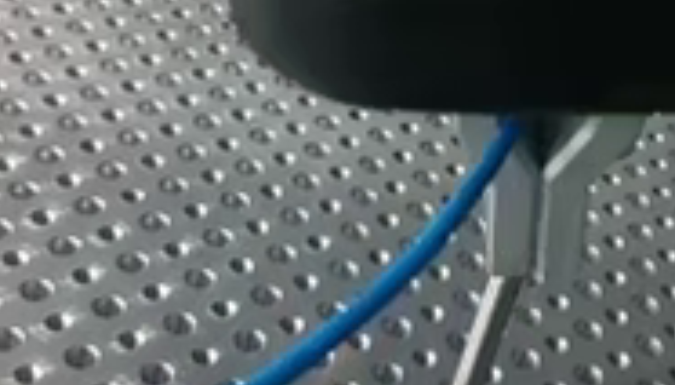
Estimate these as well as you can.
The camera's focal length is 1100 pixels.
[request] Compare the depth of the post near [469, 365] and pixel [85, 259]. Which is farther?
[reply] Pixel [85, 259] is further away.
